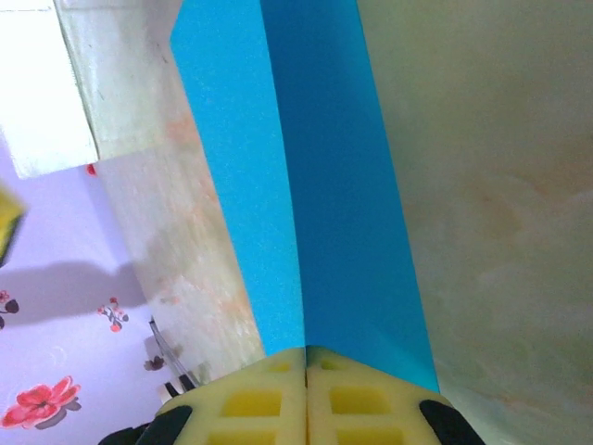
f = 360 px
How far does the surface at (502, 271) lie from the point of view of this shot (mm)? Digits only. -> 65
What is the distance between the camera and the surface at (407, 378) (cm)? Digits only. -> 9.1
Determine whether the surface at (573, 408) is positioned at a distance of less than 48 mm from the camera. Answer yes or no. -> no
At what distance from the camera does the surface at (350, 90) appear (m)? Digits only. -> 0.074
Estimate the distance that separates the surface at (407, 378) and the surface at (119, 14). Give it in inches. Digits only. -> 8.8
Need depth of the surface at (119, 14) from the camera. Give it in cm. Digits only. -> 19.4
